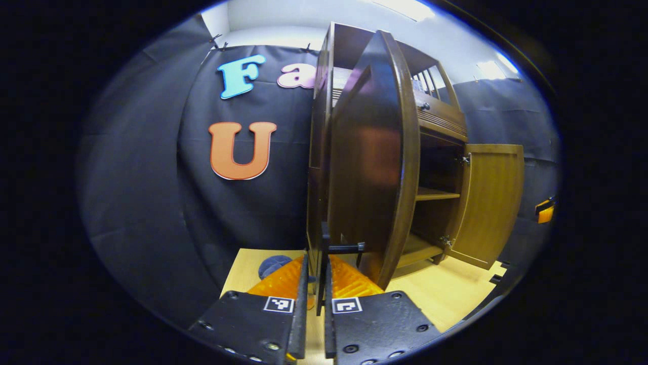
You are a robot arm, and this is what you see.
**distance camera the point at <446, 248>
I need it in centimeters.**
46.7cm or so.

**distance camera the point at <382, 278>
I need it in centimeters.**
12.2cm or so.

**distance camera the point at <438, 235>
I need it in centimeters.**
53.5cm or so.

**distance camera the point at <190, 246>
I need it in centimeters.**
47.7cm or so.

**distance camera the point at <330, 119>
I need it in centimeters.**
31.0cm or so.

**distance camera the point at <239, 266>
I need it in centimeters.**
48.3cm or so.

